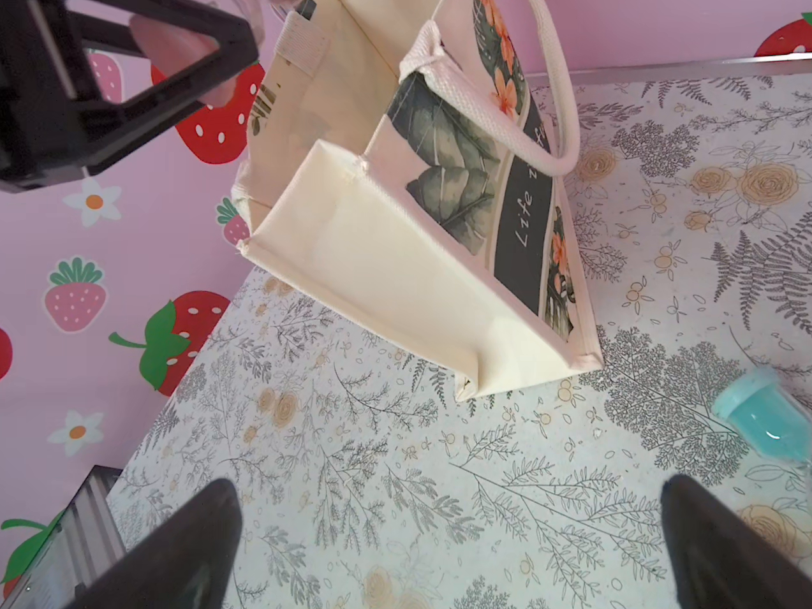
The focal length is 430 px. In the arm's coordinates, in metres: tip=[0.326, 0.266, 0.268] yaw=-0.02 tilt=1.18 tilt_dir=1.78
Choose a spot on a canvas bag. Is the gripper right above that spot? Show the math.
Canvas bag: pixel (401, 201)
Going straight down, the gripper lands at: (641, 581)
Gap right in the image ≈ -0.042 m
Gap up in the image ≈ 0.130 m
Image right, in the arm's axes = (cos(yaw), sin(yaw)) = (cos(-0.02), sin(-0.02)) = (1.000, -0.020)
Image up, in the arm's axes = (-sin(yaw), cos(yaw)) = (0.020, 1.000)
Move = gap right × image right + gap up × image up = -0.042 × (1.000, -0.020) + 0.130 × (0.020, 1.000) = (-0.039, 0.131) m
Target = tip + move = (0.326, 0.266) + (-0.039, 0.131) = (0.287, 0.397) m
Length of the move = √((-0.039)² + 0.131²) = 0.137 m
Lined up (within 0.02 m)? 0.137 ≥ 0.02, so no
